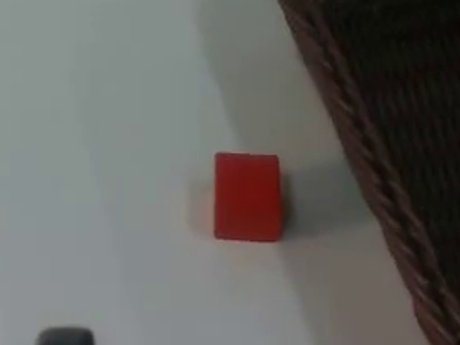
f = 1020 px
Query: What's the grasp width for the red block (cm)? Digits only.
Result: 2.8
